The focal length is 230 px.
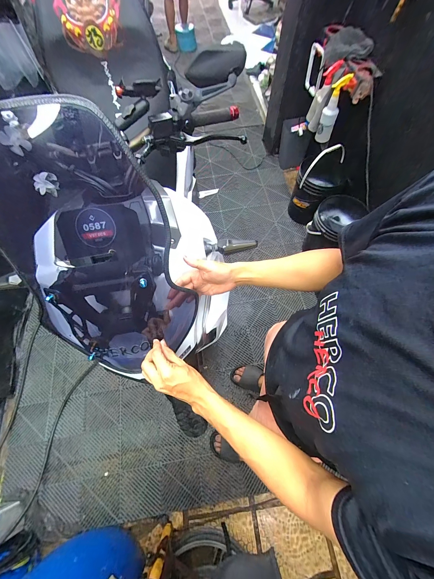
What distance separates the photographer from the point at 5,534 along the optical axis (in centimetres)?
96.7

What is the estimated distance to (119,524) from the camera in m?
1.071

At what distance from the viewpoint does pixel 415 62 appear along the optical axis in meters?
0.911

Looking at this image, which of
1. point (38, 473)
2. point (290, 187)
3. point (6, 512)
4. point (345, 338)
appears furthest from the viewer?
point (290, 187)

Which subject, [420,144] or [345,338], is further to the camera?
[420,144]

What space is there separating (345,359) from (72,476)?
4.941ft

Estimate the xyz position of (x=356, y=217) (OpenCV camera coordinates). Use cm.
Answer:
(85.3, -44.0, 142.4)

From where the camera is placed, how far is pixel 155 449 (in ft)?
3.888

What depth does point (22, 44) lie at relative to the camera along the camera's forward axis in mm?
1382

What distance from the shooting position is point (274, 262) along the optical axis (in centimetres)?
49.7

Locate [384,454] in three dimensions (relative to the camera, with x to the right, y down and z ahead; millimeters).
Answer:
(132, 130, 183)

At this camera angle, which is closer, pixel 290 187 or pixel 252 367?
pixel 252 367

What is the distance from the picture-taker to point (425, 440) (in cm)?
16.2

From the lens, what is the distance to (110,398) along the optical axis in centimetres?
128.3

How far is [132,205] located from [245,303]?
1047mm

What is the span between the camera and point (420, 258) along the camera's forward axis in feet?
0.677

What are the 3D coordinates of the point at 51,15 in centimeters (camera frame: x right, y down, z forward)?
(-44.8, -74.0, 62.7)

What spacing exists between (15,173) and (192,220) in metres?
0.425

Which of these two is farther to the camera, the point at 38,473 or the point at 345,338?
the point at 38,473

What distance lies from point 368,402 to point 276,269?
323 millimetres

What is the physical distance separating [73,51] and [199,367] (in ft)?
4.390

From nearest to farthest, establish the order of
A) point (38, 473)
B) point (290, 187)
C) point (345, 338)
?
point (345, 338), point (38, 473), point (290, 187)

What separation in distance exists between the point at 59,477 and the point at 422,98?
2.372 m
